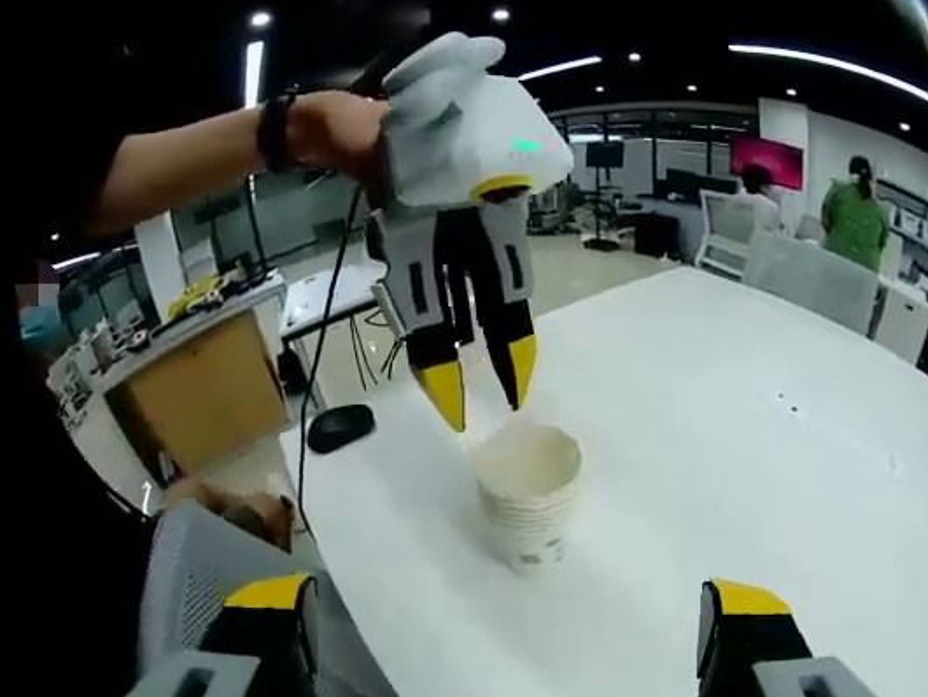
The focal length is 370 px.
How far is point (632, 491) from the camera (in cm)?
35.6
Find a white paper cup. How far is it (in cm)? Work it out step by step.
Position in the image: (529, 463)
Opposite edges: (482, 498), (575, 498)
Size in pixels = 575 − 482 = 93 px
Actual size ≈ 6.1 cm
Depth = focal length × actual size ÷ size in pixels = 370 × 6.1 ÷ 93 = 24.3 cm
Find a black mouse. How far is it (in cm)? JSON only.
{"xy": [342, 424], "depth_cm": 45.1}
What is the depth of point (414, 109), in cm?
10.3
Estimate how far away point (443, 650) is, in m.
0.24
